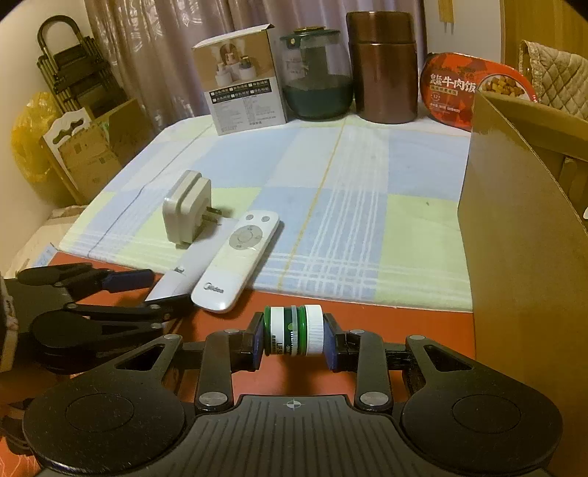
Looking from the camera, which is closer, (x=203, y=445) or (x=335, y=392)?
(x=203, y=445)

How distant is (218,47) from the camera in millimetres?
343

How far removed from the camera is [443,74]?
32.6 cm

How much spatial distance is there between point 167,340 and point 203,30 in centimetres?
157.0

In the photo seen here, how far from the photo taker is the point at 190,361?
8.7cm

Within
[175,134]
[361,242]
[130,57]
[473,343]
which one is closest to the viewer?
[473,343]

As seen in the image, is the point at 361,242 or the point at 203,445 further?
the point at 361,242

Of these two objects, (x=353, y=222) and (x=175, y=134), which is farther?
(x=175, y=134)

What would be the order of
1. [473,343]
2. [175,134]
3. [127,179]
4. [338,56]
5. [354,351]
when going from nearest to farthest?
1. [354,351]
2. [473,343]
3. [338,56]
4. [127,179]
5. [175,134]

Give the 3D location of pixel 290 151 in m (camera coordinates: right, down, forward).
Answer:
(-0.003, -0.147, 0.375)

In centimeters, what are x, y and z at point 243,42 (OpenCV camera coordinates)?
(-7.7, -33.8, 33.8)

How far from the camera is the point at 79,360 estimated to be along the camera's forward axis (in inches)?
4.33

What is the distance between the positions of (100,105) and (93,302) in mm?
1750

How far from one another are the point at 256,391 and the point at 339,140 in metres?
0.34

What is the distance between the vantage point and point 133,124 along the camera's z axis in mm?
954

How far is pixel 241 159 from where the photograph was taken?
38.8 cm

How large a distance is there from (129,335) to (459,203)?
0.949 feet

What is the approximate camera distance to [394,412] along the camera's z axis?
54 mm

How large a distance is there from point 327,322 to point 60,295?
0.18m

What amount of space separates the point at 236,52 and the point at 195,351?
17.72 inches

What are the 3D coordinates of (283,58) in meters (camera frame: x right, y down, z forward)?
(-0.015, -0.321, 0.367)

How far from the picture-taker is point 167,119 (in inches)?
58.71

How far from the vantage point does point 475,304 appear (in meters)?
0.17
